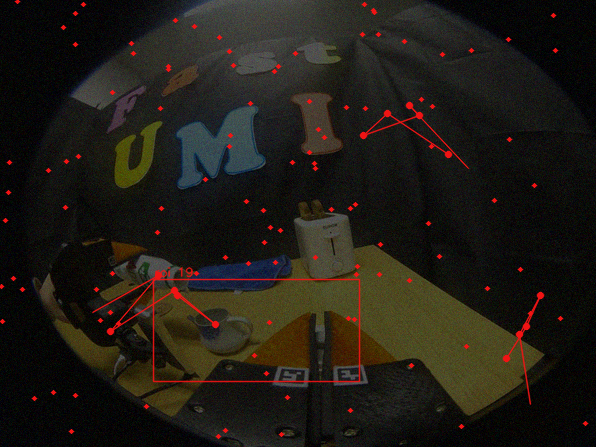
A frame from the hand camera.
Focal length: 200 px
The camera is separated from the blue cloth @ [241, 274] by 22 in.
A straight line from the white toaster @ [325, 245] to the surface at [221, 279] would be 13 in long.
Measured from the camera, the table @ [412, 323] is 9 in away.
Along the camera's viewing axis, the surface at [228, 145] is 27 in out.
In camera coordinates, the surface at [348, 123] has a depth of 28 in.
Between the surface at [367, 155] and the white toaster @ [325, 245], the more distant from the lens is the surface at [367, 155].
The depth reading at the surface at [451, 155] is 17 in.
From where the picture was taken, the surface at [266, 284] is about 20 in away.
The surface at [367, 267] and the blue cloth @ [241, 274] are 14 in apart.
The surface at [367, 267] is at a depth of 21 in.
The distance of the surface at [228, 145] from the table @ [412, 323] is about 33 in.
